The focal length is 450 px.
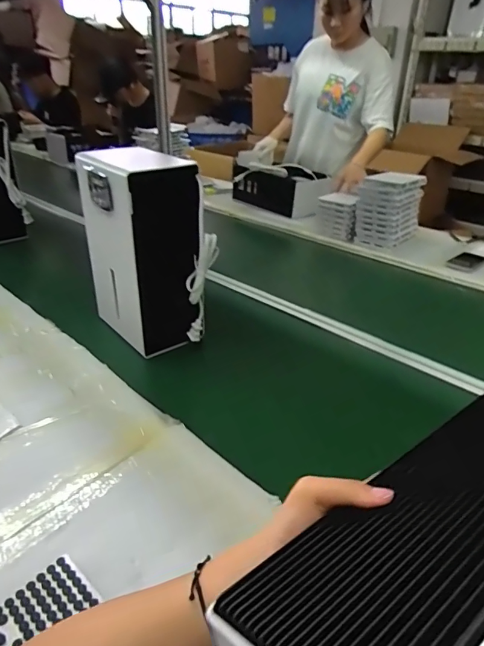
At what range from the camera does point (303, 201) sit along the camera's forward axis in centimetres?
168.4

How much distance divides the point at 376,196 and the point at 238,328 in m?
0.644

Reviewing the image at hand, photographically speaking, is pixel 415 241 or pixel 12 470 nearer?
pixel 12 470

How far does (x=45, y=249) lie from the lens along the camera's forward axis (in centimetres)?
150.8

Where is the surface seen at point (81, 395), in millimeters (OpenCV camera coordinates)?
(-268, 121, 745)

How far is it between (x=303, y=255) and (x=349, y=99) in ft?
2.390

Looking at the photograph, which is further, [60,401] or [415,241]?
[415,241]

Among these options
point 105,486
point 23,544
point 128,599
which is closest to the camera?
point 128,599

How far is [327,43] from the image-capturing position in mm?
1682

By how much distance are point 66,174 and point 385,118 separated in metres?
1.862

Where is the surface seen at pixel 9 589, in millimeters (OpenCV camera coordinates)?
(-244, 280, 470)

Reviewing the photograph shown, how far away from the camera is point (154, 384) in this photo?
0.878m

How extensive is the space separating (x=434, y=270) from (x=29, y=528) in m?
1.092

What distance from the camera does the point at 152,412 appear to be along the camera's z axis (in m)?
0.700

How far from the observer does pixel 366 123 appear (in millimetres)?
1634

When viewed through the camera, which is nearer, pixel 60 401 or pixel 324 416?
pixel 60 401

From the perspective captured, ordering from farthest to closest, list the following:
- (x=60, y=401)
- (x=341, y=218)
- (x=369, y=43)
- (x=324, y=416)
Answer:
(x=369, y=43) → (x=341, y=218) → (x=324, y=416) → (x=60, y=401)

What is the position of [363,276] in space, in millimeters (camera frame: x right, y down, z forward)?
(343, -132, 1262)

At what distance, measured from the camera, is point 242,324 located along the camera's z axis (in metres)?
0.993

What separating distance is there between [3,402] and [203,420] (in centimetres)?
35.9

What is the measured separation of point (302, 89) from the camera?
1.803m

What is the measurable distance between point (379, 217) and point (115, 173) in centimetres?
84.9

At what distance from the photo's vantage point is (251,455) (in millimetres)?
877
